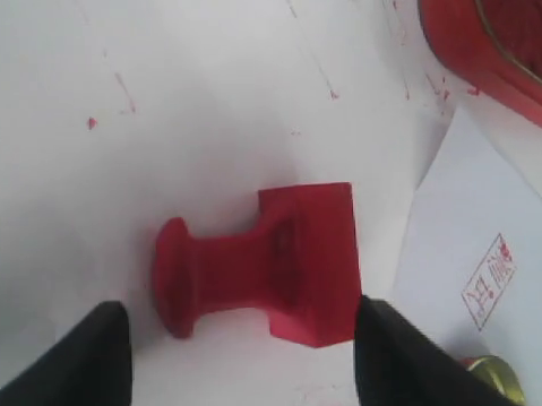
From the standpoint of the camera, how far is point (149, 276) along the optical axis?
14.2cm

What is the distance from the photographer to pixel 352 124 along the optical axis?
0.655ft

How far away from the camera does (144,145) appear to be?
14.6 cm

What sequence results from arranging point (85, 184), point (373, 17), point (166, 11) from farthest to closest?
point (373, 17) → point (166, 11) → point (85, 184)

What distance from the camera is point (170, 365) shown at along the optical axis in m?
0.142

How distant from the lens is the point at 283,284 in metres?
0.153

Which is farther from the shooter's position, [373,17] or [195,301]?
[373,17]

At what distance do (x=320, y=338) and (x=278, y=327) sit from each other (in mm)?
16

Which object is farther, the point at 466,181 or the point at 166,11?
the point at 466,181

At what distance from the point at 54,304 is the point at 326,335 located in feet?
0.225

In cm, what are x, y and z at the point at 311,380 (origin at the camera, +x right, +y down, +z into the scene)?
(1.2, 5.3, 17.0)

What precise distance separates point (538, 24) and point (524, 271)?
11.4 centimetres

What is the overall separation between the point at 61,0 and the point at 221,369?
10.4cm

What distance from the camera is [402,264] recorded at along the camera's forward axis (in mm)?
205

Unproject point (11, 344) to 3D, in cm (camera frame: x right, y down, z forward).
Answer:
(-5.7, 3.1, 12.0)

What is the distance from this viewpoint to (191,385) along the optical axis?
145 millimetres

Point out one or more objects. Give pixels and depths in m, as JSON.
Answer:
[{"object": "red stamp", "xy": [265, 268], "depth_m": 0.154}]

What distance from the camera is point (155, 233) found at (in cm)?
14.4
